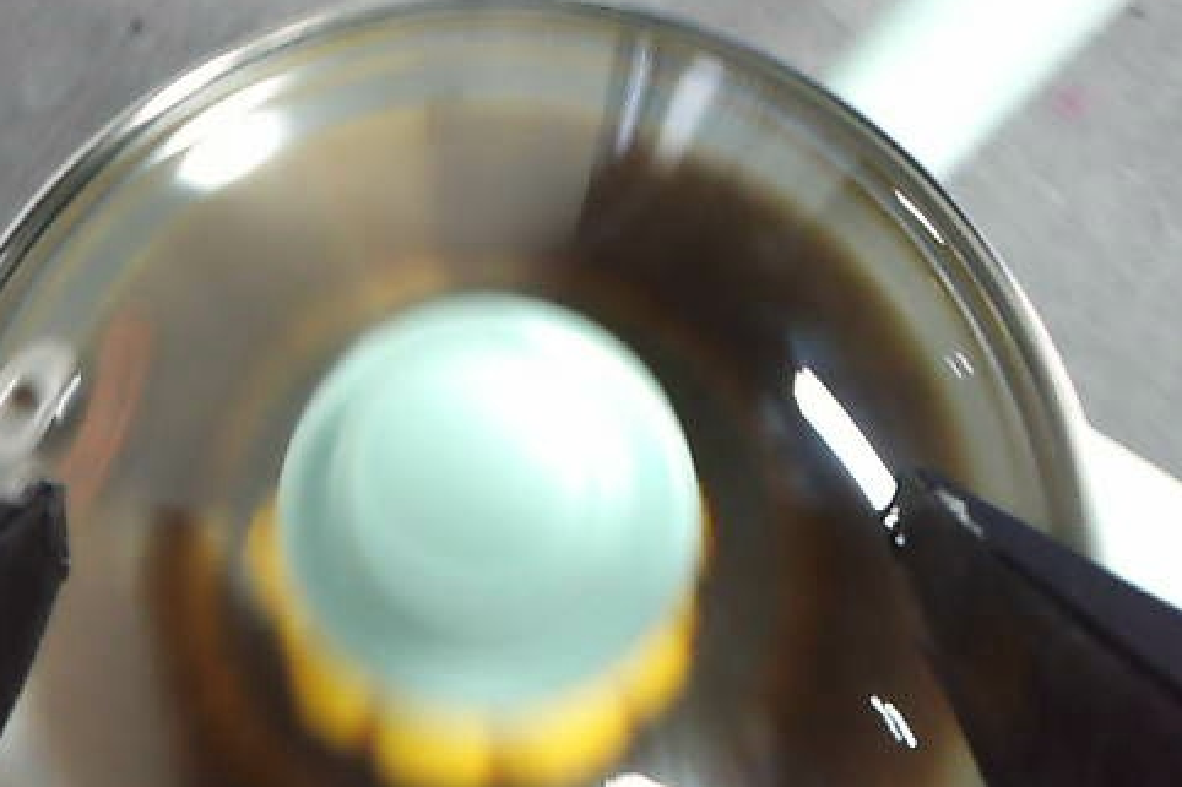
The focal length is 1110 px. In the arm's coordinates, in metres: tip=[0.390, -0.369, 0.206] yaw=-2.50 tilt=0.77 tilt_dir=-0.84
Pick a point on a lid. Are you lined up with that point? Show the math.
Lid: pixel (418, 339)
Where the gripper would land, going straight down: (490, 511)
Offset right in the image ≈ -0.007 m
Offset up in the image ≈ 0.016 m
Image right, in the arm's axes = (cos(yaw), sin(yaw)) = (cos(-2.50), sin(-2.50)) = (-0.801, -0.598)
Image up, in the arm's axes = (-sin(yaw), cos(yaw)) = (0.598, -0.801)
Move = offset right × image right + offset up × image up = -0.007 × (-0.801, -0.598) + 0.016 × (0.598, -0.801) = (0.015, -0.009) m
New position = tip + move = (0.390, -0.369) + (0.015, -0.009) = (0.405, -0.378) m
Distance to move = √(0.015² + (-0.009)²) = 0.017 m
Lined up (within 0.02 m)? 0.017 < 0.02, so yes
